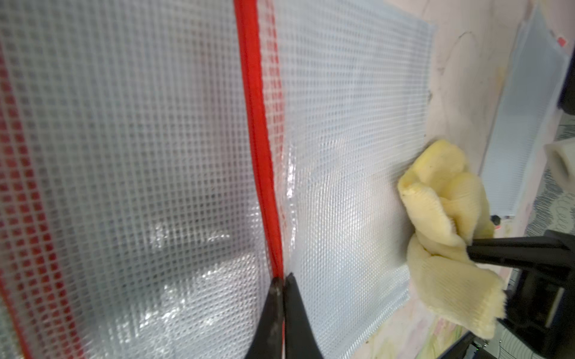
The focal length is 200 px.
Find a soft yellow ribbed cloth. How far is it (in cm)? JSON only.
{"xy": [460, 290], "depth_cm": 14.7}
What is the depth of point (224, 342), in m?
0.114
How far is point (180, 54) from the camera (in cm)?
7.5
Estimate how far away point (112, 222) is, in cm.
7.6
